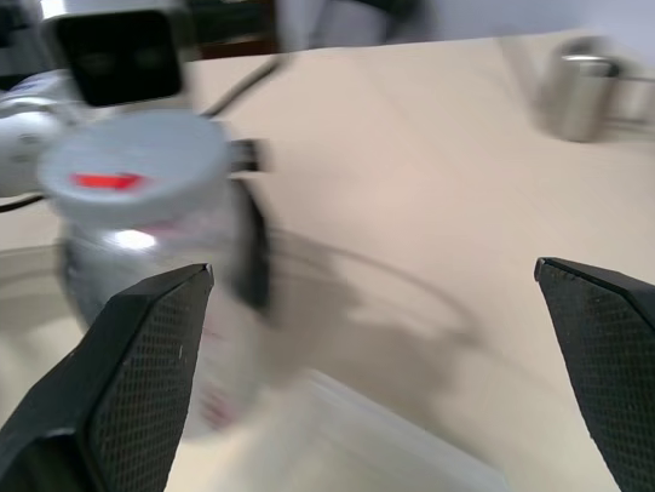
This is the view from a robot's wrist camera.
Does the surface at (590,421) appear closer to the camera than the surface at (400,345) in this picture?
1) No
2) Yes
2
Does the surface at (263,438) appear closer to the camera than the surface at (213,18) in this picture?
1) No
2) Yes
1
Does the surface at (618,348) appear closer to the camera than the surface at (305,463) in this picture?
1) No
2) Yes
2
